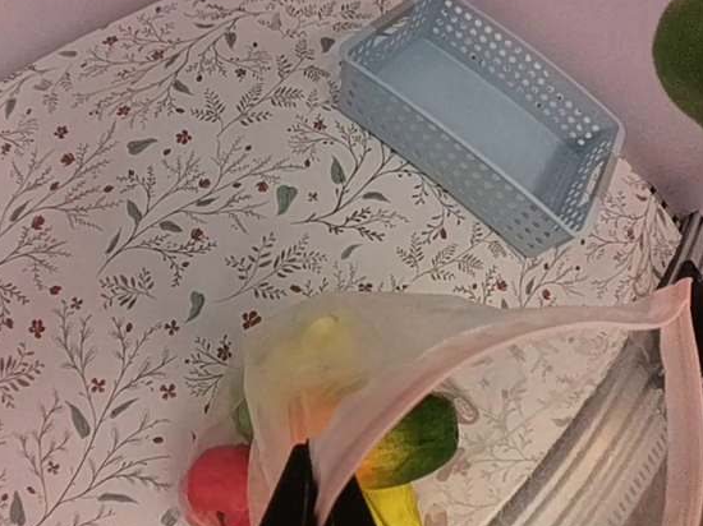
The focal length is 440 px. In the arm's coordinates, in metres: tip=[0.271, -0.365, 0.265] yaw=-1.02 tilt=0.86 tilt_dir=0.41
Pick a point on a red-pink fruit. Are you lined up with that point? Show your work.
Red-pink fruit: pixel (214, 484)
Where the gripper would land, going straight down: (268, 429)
Error right in the picture ≈ -0.039 m
Error up in the picture ≈ -0.038 m
Picture right, in the arm's axes = (cos(yaw), sin(yaw)) = (cos(-1.02), sin(-1.02)) = (0.523, -0.852)
Picture up, in the arm's axes = (-sin(yaw), cos(yaw)) = (0.852, 0.523)
Move = error right × picture right + error up × picture up = -0.039 × (0.523, -0.852) + (-0.038) × (0.852, 0.523) = (-0.053, 0.013) m
Target = tip + move = (0.271, -0.365) + (-0.053, 0.013) = (0.218, -0.352) m
Distance to move = √((-0.053)² + 0.013²) = 0.055 m
Lined up (within 0.02 m)? 0.055 ≥ 0.02, so no
